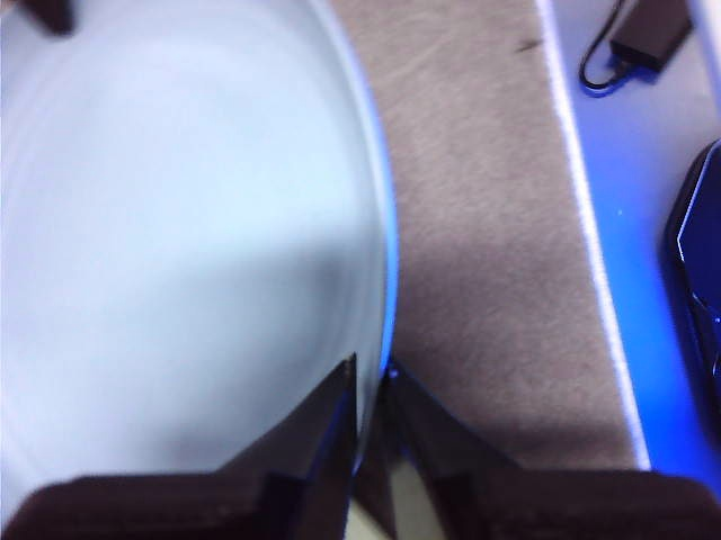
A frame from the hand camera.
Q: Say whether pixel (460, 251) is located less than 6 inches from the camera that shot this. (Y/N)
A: N.
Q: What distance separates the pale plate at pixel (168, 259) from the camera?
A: 7.4 inches.
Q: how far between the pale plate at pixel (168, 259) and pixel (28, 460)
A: 3.6 inches.
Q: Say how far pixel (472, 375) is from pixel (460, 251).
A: 2.0 inches.
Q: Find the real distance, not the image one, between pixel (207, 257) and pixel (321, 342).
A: 2.2 inches.
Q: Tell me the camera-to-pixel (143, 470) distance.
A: 7.0 inches.
